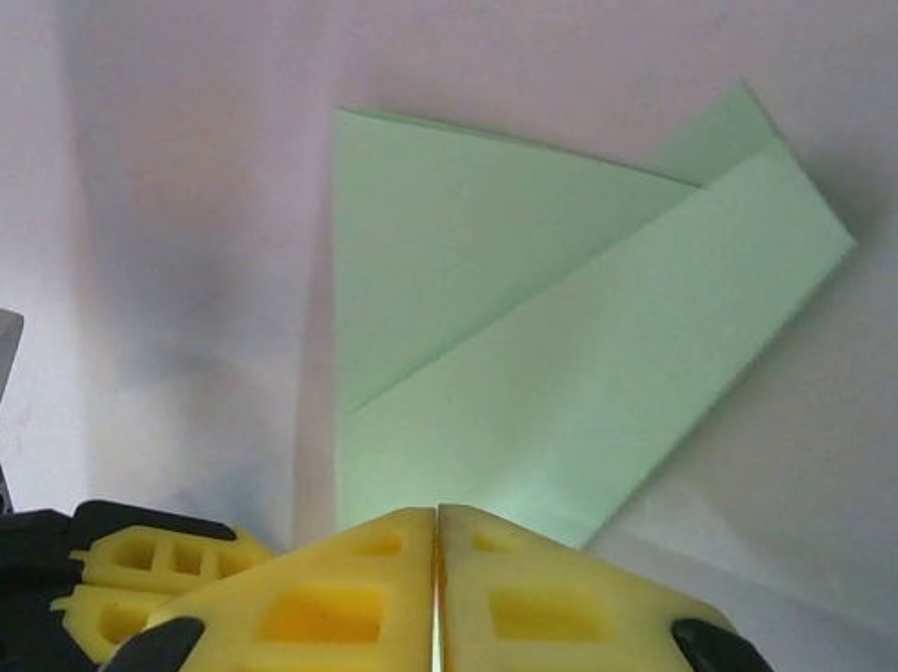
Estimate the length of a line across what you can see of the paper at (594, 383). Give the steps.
Real size ≈ 5.5 cm
Edges: (591, 161), (597, 527)
Apparent size = √((597 − 591)² + (527 − 161)²) = 366 px
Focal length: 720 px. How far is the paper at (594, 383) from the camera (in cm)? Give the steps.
Distance = focal length × real size ÷ apparent size = 720 × 5.5 ÷ 366 = 10.8 cm
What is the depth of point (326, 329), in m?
0.154
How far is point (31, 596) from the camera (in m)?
0.152
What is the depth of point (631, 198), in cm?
9.3
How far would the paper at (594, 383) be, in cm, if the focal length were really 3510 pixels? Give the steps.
Distance = focal length × real size ÷ apparent size = 3510 × 5.5 ÷ 366 = 52.7 cm
